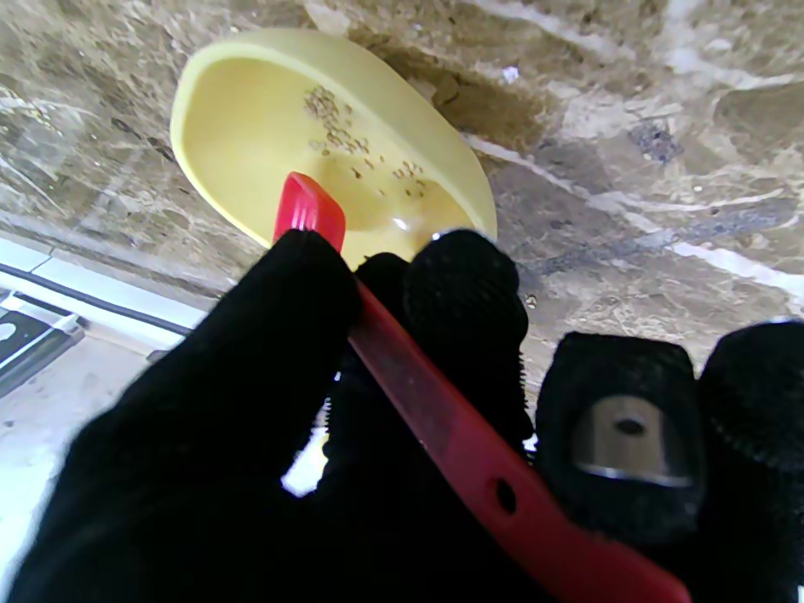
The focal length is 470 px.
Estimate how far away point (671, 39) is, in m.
0.107
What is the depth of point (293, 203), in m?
0.146
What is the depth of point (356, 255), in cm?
18.1
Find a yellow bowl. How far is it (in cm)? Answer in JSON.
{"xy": [318, 145], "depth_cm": 15.3}
